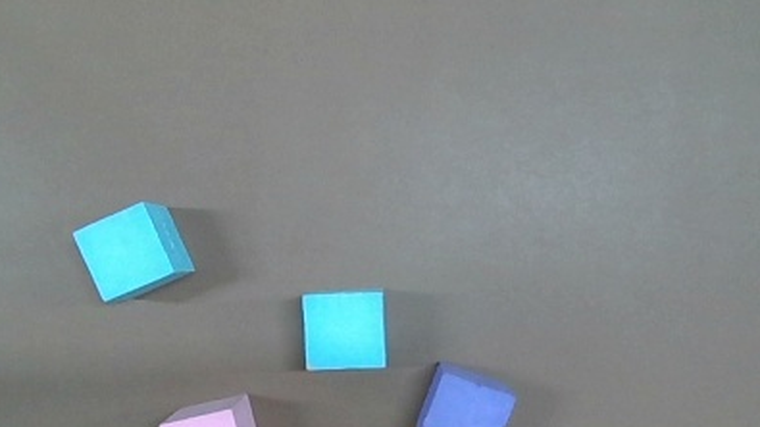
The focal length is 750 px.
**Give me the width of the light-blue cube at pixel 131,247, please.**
Approx. 7.4 centimetres

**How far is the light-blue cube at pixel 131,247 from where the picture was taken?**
Approx. 56.5 centimetres

